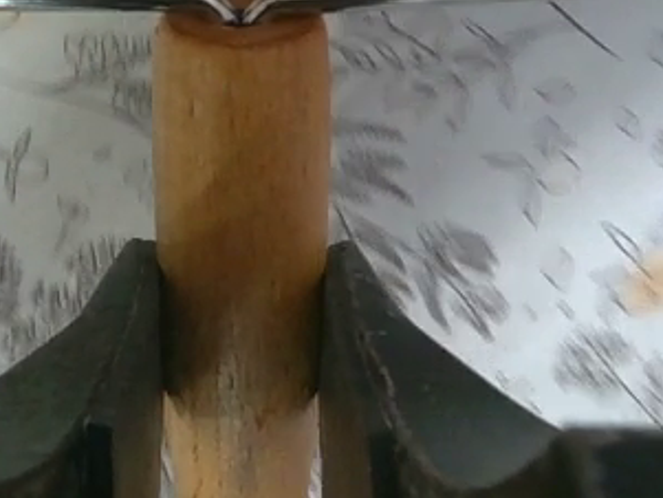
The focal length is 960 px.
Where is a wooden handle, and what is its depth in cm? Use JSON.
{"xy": [243, 76], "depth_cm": 10.9}
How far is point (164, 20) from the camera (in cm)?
11.4
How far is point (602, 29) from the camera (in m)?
0.17
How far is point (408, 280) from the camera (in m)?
0.19
